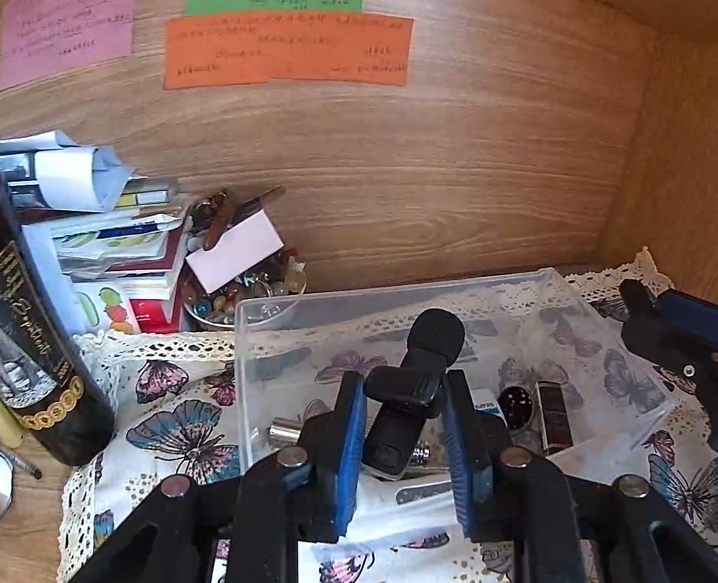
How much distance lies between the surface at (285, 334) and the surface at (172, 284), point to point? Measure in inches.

3.8in

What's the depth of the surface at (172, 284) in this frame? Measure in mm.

260mm

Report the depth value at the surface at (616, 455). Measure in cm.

22.1cm

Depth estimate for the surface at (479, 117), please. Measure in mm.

340mm

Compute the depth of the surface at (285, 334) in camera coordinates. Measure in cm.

30.0cm

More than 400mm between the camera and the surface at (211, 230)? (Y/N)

N

